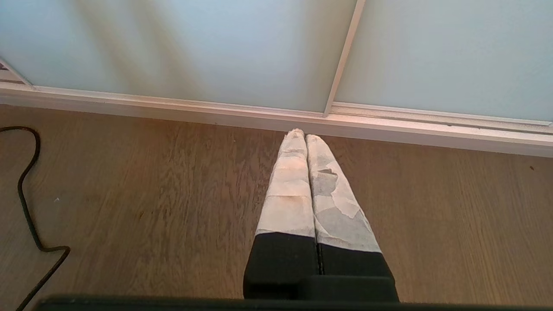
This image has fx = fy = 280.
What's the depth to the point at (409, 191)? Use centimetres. 76.1 centimetres
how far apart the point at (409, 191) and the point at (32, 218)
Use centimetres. 98.6 centimetres
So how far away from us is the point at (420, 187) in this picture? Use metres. 0.769 metres
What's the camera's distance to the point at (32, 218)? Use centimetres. 69.9 centimetres
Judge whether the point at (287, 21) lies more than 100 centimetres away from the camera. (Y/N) N
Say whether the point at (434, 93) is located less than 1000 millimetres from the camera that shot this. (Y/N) Y
